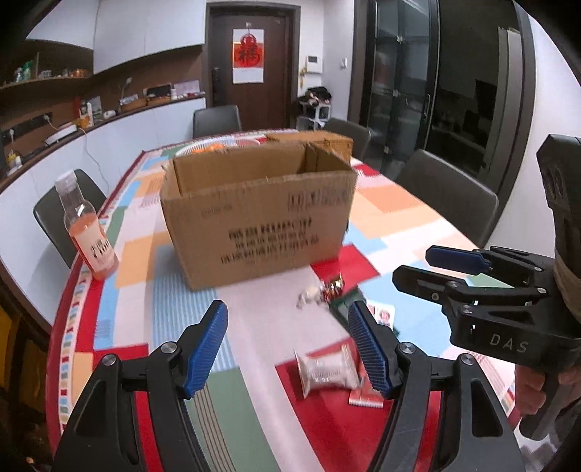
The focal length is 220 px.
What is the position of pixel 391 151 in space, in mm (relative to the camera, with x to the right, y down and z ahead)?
(864, -797, 1590)

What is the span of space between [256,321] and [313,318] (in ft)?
0.239

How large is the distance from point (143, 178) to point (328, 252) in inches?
26.70

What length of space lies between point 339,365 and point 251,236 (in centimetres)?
17.4

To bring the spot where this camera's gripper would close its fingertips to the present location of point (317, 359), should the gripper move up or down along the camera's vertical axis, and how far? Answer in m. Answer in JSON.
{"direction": "down", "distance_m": 0.078}

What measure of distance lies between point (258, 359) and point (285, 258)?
0.462 ft

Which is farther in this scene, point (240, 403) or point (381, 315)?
point (381, 315)

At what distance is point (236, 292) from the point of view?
0.983ft

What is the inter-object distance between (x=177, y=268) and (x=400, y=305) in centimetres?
34.6

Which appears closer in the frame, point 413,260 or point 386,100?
point 413,260

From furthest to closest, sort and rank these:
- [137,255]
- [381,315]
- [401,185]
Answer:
[401,185]
[137,255]
[381,315]

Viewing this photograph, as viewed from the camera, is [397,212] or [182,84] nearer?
[397,212]

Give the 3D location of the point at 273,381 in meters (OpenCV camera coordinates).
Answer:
(-0.015, 0.143, 0.208)

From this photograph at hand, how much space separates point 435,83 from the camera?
3.023ft

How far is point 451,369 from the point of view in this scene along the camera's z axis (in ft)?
0.198

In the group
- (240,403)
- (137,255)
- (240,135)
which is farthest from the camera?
(240,135)

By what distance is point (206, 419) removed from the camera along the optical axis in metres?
0.167

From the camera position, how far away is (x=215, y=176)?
33.6cm

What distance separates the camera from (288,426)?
169 millimetres

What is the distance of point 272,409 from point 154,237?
369mm

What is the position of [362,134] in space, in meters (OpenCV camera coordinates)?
(0.303, -0.457, 0.786)

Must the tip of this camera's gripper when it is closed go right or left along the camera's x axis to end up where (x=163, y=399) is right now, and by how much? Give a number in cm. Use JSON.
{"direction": "left", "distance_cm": 3.8}

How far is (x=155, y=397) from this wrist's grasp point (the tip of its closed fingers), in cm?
9.2

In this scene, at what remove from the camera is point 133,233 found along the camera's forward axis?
0.395 metres

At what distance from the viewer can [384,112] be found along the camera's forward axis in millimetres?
1497

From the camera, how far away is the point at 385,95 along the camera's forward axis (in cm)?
140.4

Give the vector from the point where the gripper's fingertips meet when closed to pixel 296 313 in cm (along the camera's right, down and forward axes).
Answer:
(1.1, 5.0, 14.7)
